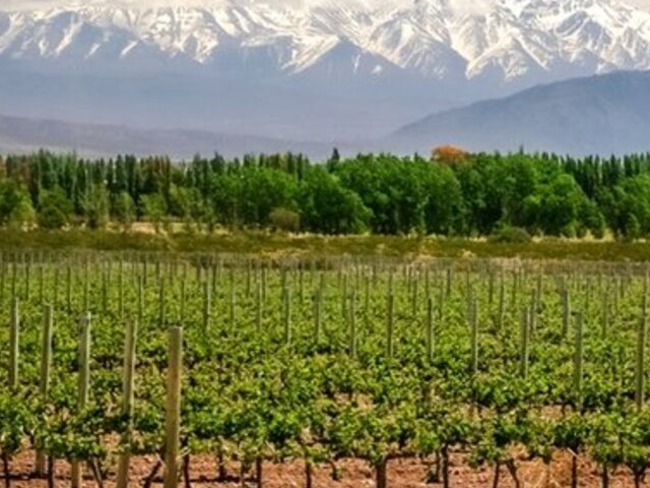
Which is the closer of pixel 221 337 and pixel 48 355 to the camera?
pixel 48 355

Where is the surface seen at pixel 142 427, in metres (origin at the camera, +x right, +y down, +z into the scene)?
(-2.05, 2.07, 18.42)

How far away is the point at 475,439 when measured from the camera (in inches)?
734

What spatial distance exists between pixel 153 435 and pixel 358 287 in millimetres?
33319

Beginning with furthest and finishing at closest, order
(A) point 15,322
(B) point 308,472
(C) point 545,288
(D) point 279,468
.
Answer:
(C) point 545,288 > (A) point 15,322 > (D) point 279,468 > (B) point 308,472

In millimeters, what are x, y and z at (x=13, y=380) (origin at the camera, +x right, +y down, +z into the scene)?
(-4522, 1985, 23809)

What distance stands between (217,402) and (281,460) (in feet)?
7.80

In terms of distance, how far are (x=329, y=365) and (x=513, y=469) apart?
1047cm

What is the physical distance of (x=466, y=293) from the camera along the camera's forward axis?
4921cm

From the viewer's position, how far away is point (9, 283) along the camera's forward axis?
52305 mm

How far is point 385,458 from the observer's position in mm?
17313

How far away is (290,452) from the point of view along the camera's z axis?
17.7 m

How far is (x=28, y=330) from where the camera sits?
34.7 m

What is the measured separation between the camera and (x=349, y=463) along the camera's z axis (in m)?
21.7

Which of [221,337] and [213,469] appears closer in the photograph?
[213,469]

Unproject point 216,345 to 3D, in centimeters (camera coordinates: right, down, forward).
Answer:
(-208, 194, 3134)

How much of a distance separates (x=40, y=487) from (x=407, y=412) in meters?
4.55

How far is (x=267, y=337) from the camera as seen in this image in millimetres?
33931

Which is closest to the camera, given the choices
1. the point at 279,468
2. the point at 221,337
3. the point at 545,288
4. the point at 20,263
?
the point at 279,468

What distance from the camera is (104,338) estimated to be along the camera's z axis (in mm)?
32246

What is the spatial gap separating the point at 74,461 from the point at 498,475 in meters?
4.86

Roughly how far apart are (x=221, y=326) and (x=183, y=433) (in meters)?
18.4

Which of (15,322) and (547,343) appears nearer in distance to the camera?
(15,322)
